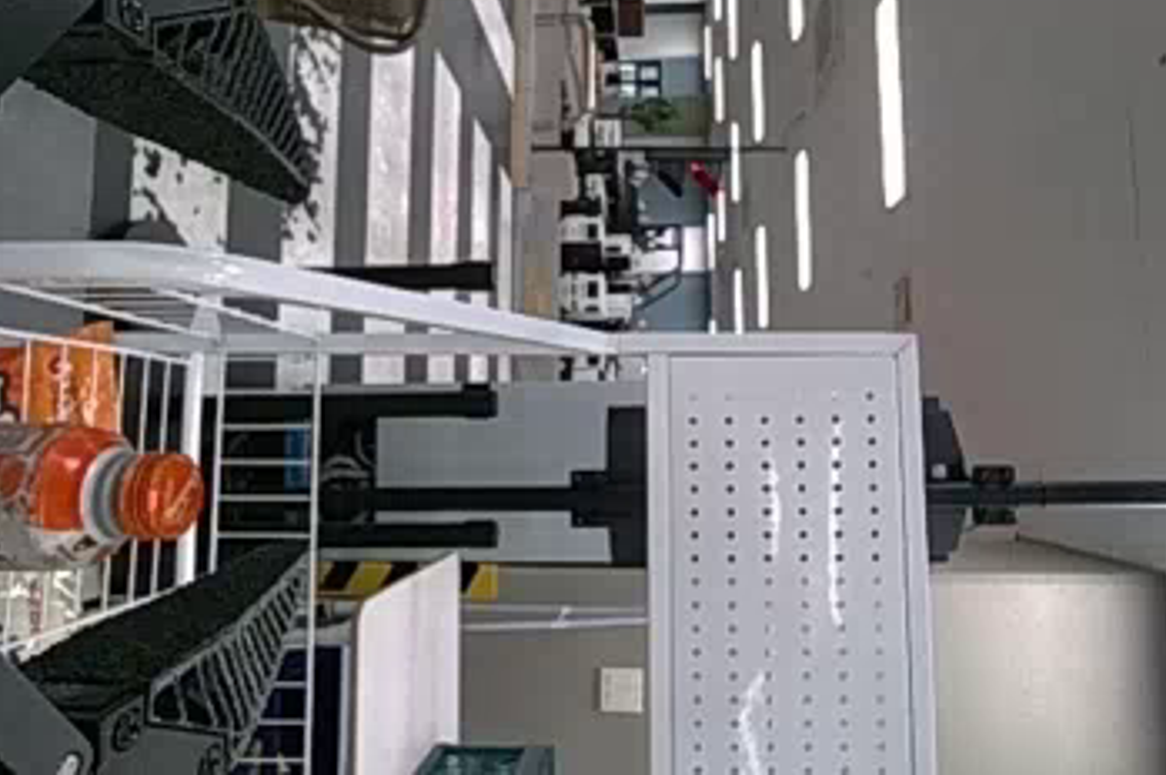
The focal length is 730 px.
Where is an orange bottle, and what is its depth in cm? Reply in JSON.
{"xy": [81, 496], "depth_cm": 30.5}
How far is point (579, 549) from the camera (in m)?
2.107
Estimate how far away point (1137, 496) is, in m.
1.303
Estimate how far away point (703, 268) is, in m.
7.564
